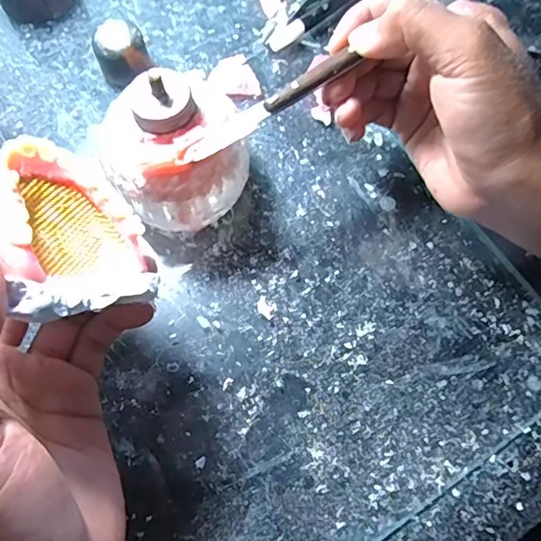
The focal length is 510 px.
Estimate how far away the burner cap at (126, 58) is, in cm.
30.7
